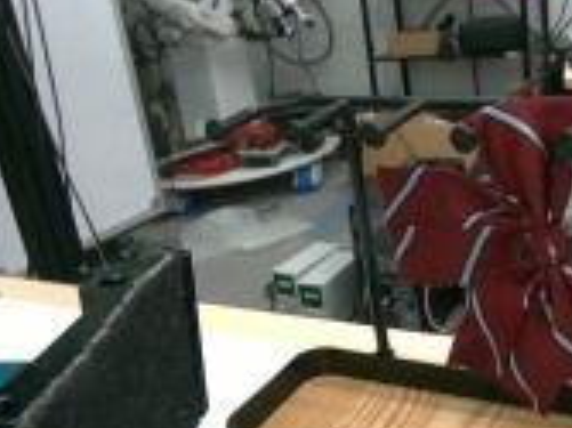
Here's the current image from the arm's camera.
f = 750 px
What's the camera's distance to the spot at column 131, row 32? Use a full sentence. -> The picture puts the spot at column 131, row 32 at a depth of 3.01 m.
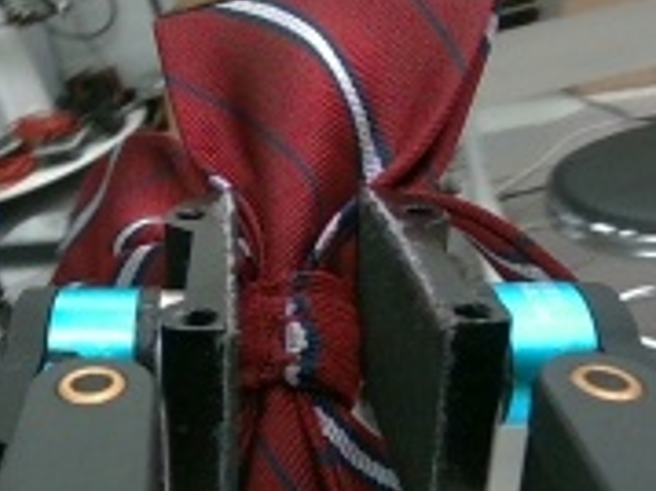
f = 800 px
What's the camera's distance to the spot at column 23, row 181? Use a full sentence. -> The picture puts the spot at column 23, row 181 at a depth of 2.62 m.
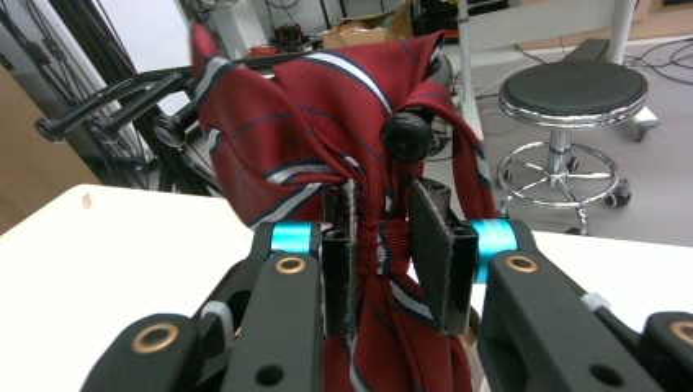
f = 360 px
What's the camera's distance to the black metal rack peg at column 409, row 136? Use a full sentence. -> The picture puts the black metal rack peg at column 409, row 136 at a depth of 0.09 m.
